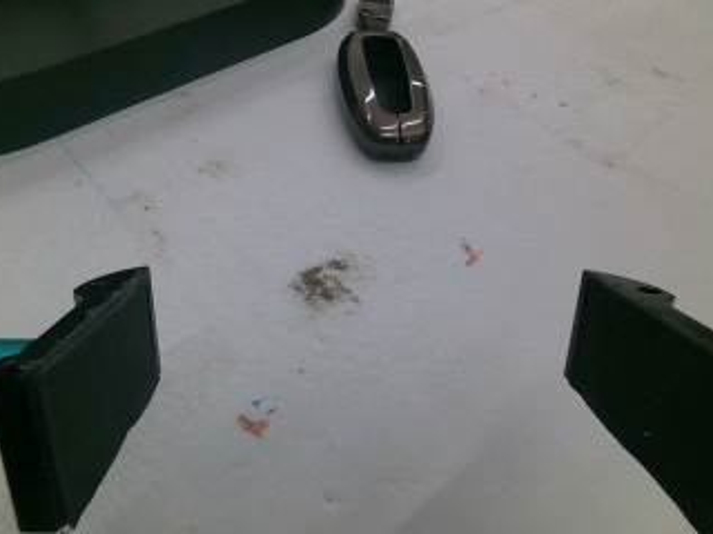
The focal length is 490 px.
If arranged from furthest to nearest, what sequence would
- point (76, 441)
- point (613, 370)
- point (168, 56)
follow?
point (168, 56)
point (613, 370)
point (76, 441)

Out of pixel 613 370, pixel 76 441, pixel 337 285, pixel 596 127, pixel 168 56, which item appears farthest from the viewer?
pixel 596 127

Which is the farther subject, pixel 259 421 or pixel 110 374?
pixel 259 421

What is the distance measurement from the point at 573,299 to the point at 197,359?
13.2 cm

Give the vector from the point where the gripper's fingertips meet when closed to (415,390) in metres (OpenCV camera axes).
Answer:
(0.018, 0.031, 0.037)

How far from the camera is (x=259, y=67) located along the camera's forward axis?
249 mm

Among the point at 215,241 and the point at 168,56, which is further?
the point at 168,56

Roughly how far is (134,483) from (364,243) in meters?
0.11

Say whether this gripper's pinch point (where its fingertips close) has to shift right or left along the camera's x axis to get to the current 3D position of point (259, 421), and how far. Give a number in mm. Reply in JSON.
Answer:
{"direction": "left", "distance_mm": 28}

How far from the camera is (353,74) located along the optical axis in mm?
223

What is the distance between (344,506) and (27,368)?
9.5cm

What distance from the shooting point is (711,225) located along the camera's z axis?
21.2 cm

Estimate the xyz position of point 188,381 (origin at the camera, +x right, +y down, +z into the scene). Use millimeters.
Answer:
(-51, 35, 143)

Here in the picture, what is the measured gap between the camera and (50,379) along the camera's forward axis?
5.9 cm

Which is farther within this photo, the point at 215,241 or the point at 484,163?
the point at 484,163

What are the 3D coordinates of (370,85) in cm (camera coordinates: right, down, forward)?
(0.6, -8.1, 21.7)

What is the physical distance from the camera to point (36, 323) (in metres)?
0.15

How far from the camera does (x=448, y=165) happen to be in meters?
0.22

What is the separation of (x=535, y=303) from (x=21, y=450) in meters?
0.16

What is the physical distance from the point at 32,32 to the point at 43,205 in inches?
5.38

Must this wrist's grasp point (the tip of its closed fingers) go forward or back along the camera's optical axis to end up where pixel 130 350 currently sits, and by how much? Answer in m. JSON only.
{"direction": "back", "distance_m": 0.032}

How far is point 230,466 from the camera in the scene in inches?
5.12

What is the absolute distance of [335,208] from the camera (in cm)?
19.3

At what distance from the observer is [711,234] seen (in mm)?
209

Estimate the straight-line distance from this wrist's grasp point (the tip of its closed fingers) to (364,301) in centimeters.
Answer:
5.4

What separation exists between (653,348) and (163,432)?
4.71 inches

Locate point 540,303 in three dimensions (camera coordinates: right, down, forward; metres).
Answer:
(0.064, 0.013, 0.177)
